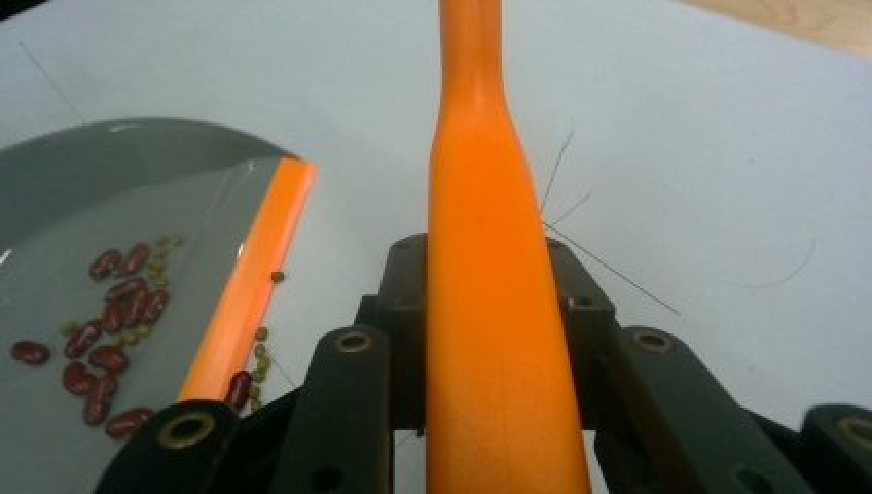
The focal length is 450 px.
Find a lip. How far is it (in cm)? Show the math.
Pixel: (253, 274)
Edges: (230, 276), (270, 292)
Apparent size = sqrt((270 - 230)^2 + (292 - 276)^2) = 43 px
Real size: about 1.8 cm
Distance = focal length * real size / apparent size = 450 * 1.8 / 43 = 18.8 cm
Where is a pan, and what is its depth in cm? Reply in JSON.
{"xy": [83, 206], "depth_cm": 22.3}
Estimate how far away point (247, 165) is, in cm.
22.6
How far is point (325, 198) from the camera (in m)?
0.209
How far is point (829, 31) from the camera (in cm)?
26.7
